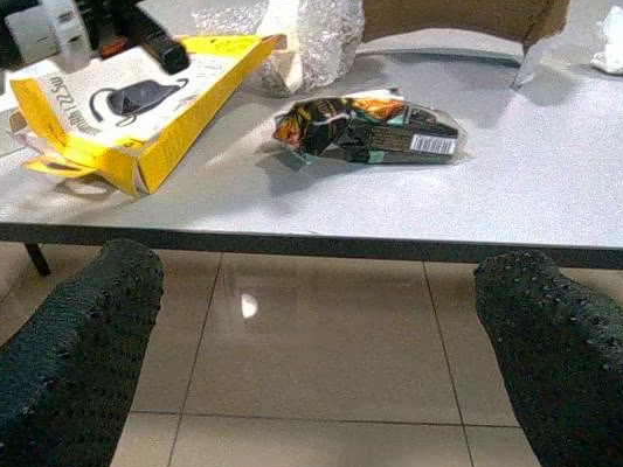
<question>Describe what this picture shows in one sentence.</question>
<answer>A white table holds an open yellow and white box, a crumpled dark wrapper and some bubble wrap, with two dark textured gripper fingers in front and a shiny tiled floor below.</answer>
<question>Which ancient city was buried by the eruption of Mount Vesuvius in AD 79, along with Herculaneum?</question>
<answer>Pompeii</answer>
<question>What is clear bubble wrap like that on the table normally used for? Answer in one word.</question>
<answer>Packaging</answer>
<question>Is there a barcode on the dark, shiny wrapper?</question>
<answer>Yes, there is a barcode printed on the wrapper.</answer>
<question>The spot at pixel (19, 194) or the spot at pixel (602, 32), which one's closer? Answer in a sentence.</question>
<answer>Of the spot at pixel (602, 32) and the spot at pixel (19, 194), the camera is closer to the spot at pixel (19, 194).</answer>
